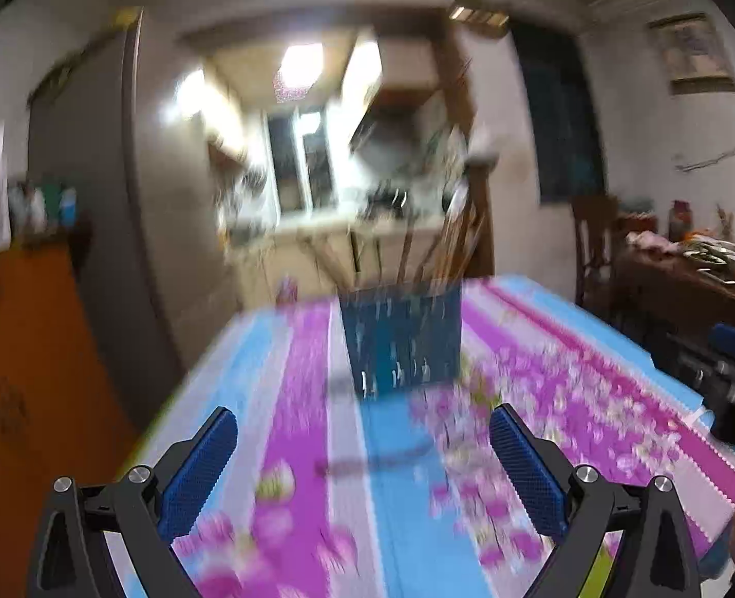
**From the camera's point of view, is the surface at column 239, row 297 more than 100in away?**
No

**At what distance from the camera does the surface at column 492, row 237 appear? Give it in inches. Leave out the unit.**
61.5

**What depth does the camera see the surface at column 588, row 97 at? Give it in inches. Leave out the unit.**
60.4

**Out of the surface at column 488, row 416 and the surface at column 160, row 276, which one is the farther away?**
surface at column 160, row 276

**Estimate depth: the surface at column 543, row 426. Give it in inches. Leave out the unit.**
11.4

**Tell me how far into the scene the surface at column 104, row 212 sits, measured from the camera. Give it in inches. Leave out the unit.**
26.4

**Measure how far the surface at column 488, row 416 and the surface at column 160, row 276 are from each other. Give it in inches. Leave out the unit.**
34.8

